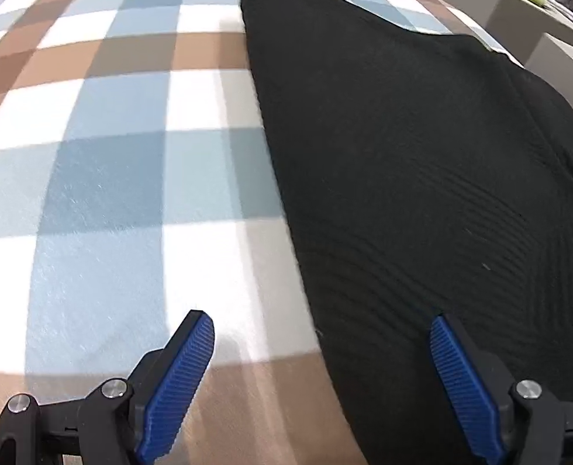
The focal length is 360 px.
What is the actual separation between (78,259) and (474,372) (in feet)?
0.551

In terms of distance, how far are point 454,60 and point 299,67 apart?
0.561 ft

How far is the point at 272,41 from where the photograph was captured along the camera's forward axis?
0.866ft

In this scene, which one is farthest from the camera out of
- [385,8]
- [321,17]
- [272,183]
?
[385,8]

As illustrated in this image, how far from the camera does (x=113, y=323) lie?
0.142m

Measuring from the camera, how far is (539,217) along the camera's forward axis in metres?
0.210

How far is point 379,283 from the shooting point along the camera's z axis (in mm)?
167

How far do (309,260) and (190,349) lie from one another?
0.277 feet

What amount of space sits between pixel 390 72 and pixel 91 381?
0.970ft

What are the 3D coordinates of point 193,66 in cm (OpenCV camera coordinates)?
(-7.3, -12.6, 25.5)

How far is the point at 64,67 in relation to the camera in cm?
23.6

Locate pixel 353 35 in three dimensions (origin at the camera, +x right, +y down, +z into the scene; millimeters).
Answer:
(59, -182, 298)

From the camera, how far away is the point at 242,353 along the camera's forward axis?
0.480ft

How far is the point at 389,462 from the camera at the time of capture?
4.99 inches

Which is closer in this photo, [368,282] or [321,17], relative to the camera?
[368,282]

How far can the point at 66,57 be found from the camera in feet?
0.801

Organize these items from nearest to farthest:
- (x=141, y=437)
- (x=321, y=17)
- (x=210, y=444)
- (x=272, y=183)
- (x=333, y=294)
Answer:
(x=141, y=437), (x=210, y=444), (x=333, y=294), (x=272, y=183), (x=321, y=17)

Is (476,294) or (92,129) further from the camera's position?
(92,129)

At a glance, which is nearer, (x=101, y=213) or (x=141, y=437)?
(x=141, y=437)

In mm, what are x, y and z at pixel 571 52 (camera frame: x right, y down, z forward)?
(486, -315, 429)

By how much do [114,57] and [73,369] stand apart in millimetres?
239

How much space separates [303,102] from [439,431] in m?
0.207

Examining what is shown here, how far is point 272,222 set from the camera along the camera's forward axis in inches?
7.31
